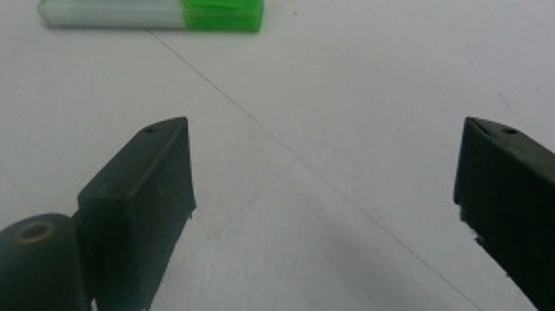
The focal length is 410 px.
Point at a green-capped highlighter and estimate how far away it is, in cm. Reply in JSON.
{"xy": [202, 8], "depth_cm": 20.6}
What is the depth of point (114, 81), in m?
0.198
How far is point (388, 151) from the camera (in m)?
0.171
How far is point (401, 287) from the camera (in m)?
0.141
